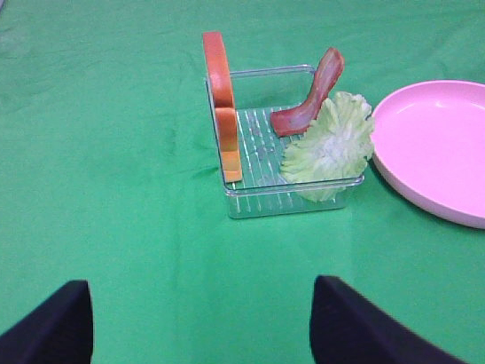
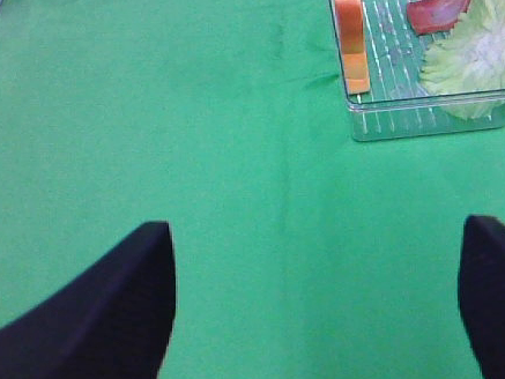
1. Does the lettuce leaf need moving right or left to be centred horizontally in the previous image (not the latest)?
left
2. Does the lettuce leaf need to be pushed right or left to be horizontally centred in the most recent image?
left
